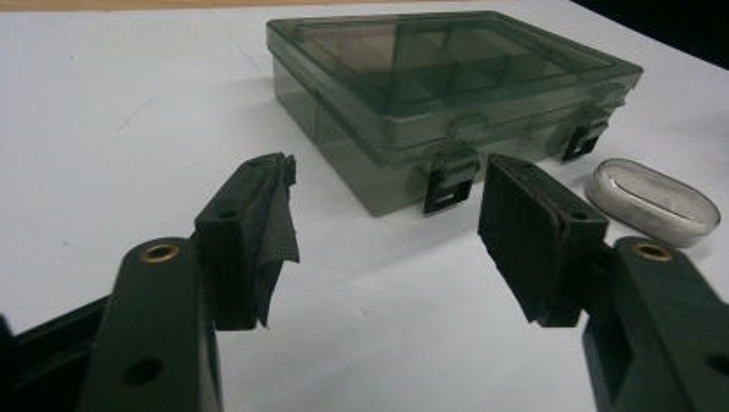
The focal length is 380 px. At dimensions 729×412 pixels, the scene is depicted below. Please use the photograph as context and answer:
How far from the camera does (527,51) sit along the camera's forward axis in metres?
0.285

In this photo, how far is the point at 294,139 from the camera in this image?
0.224 meters

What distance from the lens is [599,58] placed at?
0.808ft

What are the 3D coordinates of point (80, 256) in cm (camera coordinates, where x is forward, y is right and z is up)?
(14.8, -11.0, -1.9)

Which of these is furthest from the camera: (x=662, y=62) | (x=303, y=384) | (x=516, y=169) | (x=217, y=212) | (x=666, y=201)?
(x=662, y=62)

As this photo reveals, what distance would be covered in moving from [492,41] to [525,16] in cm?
25.7

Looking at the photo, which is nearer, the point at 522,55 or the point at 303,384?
the point at 303,384

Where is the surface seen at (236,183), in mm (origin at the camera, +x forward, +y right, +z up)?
(91, -30, 5)

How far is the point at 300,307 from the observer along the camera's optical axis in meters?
0.147

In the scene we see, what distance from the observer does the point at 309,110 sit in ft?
0.698

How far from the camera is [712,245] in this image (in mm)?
211

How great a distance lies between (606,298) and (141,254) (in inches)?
3.51

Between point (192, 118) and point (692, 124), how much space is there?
40.0cm

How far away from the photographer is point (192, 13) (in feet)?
1.105

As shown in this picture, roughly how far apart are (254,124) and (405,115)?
11.3cm

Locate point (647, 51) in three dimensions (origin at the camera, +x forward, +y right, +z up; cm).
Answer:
(46.5, 34.8, 19.0)

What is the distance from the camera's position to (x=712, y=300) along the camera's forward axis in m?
0.060

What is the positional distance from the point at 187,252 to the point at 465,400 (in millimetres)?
107

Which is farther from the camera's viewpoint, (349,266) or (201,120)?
(201,120)

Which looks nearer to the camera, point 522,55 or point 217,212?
point 217,212

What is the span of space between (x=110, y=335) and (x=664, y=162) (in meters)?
0.336

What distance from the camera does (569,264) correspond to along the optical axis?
0.078m

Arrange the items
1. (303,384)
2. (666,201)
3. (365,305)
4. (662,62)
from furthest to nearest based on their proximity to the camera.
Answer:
(662,62), (666,201), (365,305), (303,384)
